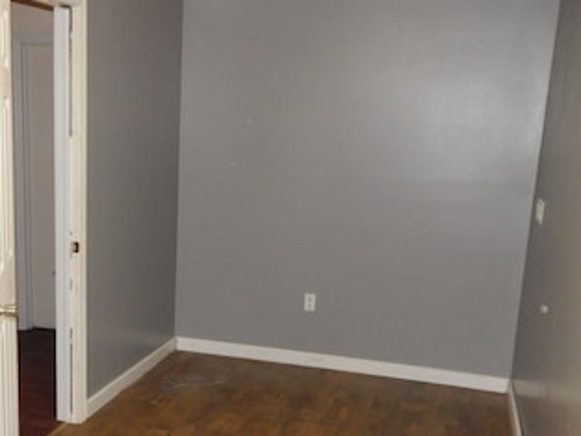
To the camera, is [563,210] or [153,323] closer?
[563,210]

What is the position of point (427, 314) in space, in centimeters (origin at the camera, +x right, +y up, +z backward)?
(82, -60, -486)

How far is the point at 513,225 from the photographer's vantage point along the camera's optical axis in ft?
15.4

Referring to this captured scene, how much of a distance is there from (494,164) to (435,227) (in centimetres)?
47

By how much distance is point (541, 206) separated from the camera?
4228 mm

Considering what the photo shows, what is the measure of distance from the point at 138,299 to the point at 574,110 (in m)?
2.47

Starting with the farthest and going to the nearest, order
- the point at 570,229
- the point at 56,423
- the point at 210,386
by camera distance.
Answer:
1. the point at 210,386
2. the point at 56,423
3. the point at 570,229

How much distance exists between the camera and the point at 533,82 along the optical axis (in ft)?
15.0

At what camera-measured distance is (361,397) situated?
4528 mm

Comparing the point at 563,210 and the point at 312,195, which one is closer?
the point at 563,210

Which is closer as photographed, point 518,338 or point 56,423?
point 56,423

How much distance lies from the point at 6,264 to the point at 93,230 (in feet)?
4.18

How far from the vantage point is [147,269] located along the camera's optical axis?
15.2ft

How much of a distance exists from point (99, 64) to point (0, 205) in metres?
1.52

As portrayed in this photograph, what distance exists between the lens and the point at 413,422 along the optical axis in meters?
4.21

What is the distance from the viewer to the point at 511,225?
4.69 m

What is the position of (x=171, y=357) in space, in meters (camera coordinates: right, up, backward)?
(-0.78, -0.92, -5.03)

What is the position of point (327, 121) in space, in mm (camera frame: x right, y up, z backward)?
(208, 570, -4850)

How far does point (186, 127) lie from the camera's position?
500 centimetres

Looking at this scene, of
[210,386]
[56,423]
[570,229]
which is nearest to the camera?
[570,229]

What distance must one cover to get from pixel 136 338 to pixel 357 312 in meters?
1.40

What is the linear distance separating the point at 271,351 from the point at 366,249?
0.91 meters

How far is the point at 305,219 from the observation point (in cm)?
495
